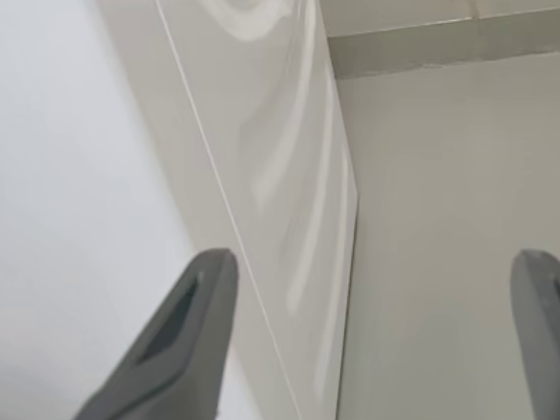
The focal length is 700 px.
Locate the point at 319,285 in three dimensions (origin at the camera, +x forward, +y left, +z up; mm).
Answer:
(548, -31, -58)

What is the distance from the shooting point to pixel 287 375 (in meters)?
0.437

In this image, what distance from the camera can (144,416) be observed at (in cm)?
7.5

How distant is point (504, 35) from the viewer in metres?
0.937

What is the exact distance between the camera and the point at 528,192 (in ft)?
2.397

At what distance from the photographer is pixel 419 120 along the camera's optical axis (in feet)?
2.901

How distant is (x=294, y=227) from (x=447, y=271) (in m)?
0.252

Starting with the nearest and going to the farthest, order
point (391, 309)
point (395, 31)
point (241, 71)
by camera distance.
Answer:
point (241, 71) → point (391, 309) → point (395, 31)

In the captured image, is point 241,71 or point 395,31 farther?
point 395,31

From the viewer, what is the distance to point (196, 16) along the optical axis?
12.81 inches

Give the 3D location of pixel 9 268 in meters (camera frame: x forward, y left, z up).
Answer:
(0.333, 0.122, -0.026)

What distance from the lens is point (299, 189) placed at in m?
0.503

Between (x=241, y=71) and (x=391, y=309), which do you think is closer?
(x=241, y=71)

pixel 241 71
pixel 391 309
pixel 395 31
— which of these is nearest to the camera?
pixel 241 71

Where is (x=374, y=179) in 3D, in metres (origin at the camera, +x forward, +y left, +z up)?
(0.815, -0.111, 0.035)

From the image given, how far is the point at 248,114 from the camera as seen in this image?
15.60 inches

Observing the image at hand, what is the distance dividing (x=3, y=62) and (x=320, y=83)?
0.382 meters

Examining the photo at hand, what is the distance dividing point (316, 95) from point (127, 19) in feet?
1.137

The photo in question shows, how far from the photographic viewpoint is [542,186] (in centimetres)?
73.3

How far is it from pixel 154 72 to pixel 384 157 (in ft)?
1.931

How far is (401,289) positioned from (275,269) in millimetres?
274

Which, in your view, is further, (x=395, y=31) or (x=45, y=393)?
(x=395, y=31)

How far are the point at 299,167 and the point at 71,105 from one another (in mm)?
258
